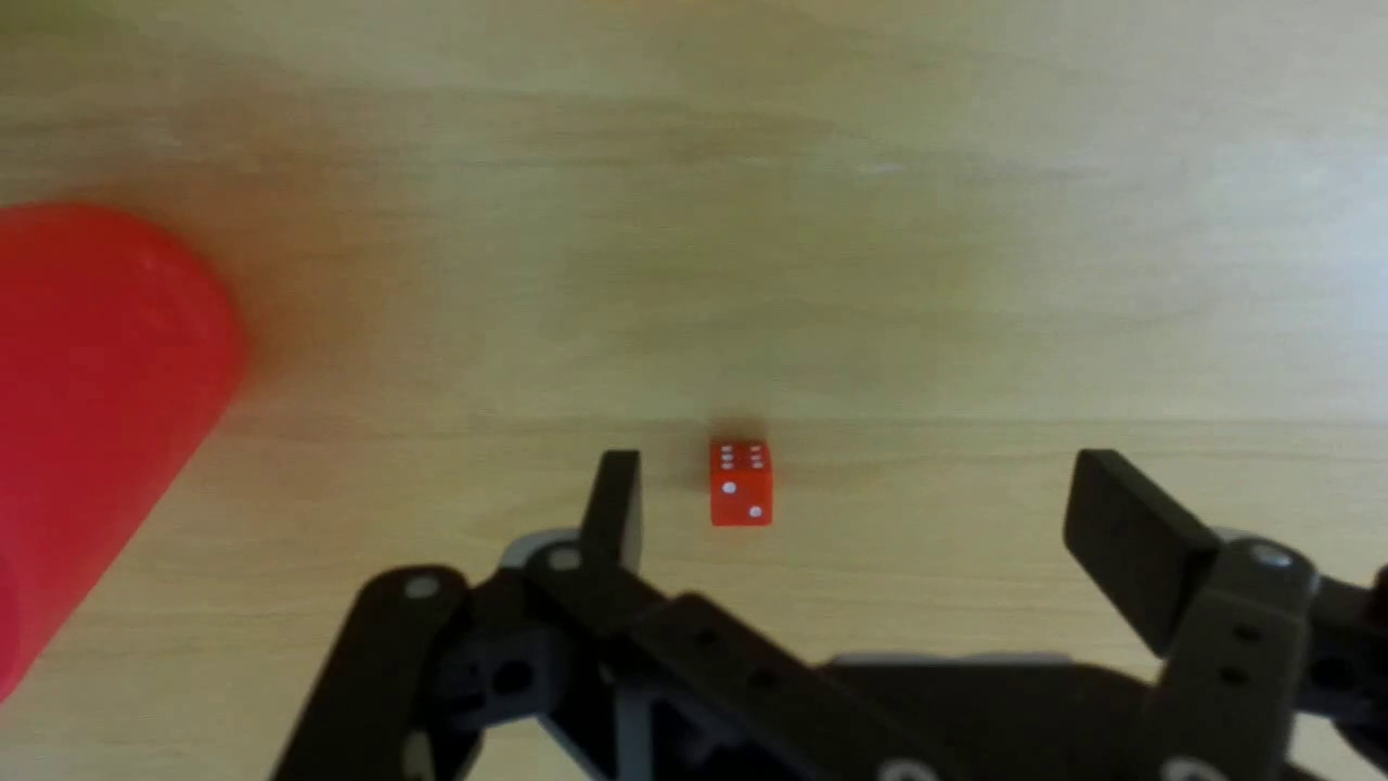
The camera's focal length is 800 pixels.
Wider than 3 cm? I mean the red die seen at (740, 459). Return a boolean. False
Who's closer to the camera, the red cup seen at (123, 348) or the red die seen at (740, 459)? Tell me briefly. It looks like the red cup is nearer.
